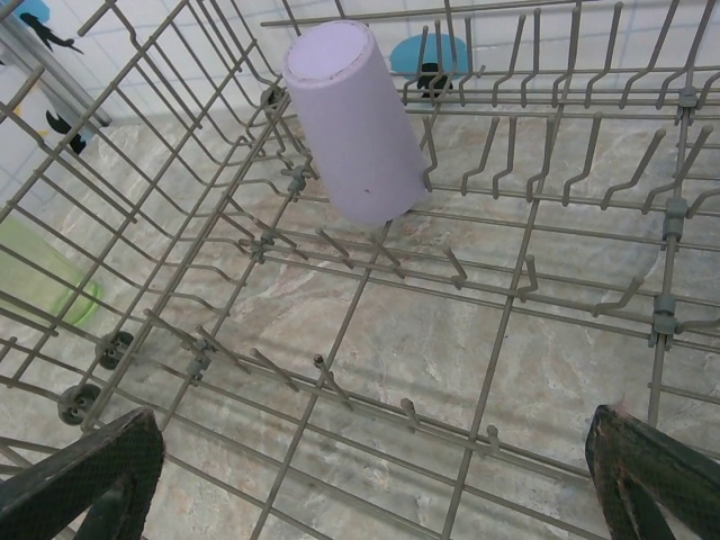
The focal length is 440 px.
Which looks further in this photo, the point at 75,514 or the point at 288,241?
the point at 288,241

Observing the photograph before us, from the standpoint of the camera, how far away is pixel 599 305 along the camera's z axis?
31.0 cm

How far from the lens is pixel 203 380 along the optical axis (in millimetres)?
352

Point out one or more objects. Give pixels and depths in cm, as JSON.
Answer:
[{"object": "lavender plastic cup", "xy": [358, 123], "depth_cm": 27.6}]

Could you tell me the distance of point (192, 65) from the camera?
0.577 metres

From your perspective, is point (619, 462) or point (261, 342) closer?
point (619, 462)

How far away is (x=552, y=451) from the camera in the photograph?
0.895 feet

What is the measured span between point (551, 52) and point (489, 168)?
0.139 m

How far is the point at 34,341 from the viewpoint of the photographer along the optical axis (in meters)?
0.469

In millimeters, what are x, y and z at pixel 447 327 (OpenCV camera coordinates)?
(63, 44, 337)

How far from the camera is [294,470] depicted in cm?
30.6

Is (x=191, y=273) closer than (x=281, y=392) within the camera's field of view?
No

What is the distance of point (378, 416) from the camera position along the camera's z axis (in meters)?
0.311

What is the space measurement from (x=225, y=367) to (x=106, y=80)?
530mm

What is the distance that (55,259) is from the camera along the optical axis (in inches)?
16.65

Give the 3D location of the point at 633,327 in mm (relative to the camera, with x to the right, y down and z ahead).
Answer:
(183, 39, 296)

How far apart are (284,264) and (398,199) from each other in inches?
5.48

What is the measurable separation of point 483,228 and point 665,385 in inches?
6.92
